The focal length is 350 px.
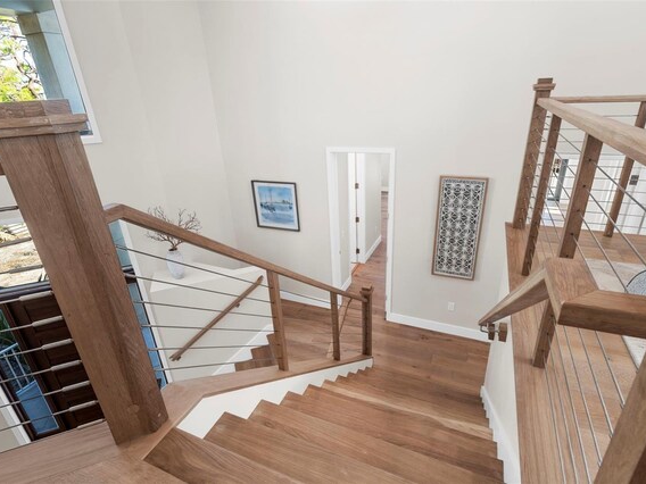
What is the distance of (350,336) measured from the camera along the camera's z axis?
4.38 meters

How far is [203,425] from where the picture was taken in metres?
1.59

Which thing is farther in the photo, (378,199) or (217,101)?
(378,199)

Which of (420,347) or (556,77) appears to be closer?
(556,77)

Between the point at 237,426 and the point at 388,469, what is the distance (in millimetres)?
818

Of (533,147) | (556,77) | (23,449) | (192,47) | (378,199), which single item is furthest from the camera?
(378,199)

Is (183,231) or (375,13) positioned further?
(375,13)

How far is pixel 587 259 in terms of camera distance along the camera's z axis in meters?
2.03

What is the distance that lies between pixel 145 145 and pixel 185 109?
2.50 feet

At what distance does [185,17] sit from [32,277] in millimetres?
3099

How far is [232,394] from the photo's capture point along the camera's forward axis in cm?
182

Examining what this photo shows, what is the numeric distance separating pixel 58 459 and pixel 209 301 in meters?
2.73

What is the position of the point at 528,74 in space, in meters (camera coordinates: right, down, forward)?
(1.80, -1.47, 3.01)

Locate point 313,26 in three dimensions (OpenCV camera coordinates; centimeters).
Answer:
(-10, -225, 363)

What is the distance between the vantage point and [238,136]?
4.49m

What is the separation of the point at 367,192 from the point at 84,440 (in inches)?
203

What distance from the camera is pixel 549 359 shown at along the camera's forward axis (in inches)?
54.6

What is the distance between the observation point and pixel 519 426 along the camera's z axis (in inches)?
49.4

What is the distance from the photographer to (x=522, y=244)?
2.25 meters

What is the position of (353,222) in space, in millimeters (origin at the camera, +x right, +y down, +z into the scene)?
(494, -327, 5667)

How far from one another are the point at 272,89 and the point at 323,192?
1337mm

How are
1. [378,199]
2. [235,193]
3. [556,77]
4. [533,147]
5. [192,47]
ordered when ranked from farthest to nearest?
[378,199], [235,193], [192,47], [556,77], [533,147]

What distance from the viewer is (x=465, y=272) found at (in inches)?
153
